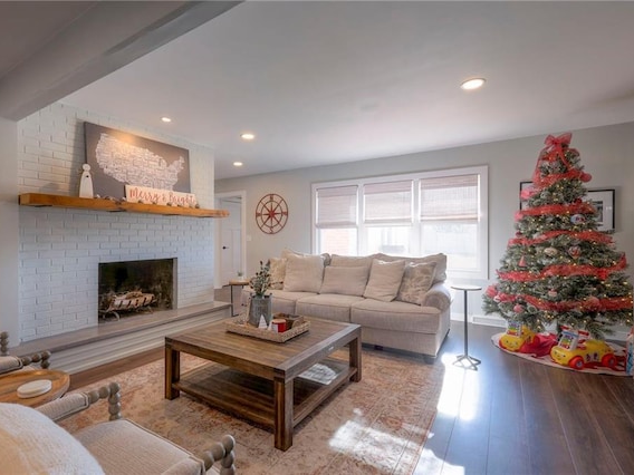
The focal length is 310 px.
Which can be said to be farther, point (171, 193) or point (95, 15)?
point (171, 193)

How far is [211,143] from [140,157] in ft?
3.16

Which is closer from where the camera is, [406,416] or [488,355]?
[406,416]

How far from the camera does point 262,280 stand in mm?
2393

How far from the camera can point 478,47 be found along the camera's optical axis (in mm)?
2072

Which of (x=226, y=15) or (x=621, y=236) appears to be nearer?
(x=226, y=15)

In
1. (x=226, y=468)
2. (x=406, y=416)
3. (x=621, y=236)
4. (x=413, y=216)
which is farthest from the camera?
(x=413, y=216)

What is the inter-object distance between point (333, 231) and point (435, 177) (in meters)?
1.84

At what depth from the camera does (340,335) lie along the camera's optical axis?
240 centimetres

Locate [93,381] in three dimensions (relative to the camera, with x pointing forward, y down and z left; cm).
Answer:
(245, 116, 180)

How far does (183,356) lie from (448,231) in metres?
3.72

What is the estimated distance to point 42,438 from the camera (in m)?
0.67

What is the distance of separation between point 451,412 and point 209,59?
2903 mm

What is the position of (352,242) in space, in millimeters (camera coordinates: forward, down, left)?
(5311, 85, -577)

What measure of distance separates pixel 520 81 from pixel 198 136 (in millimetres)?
3322

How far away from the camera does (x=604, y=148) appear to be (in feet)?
12.1

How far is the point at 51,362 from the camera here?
2.49 metres

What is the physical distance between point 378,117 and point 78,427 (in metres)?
3.47

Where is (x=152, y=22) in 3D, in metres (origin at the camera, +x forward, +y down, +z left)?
(1.37, -0.96, 0.74)

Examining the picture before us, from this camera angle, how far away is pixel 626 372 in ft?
9.11

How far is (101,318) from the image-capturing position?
3265mm

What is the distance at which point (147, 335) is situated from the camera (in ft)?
10.5

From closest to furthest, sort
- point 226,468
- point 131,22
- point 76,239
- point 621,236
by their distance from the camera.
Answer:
point 226,468, point 131,22, point 76,239, point 621,236
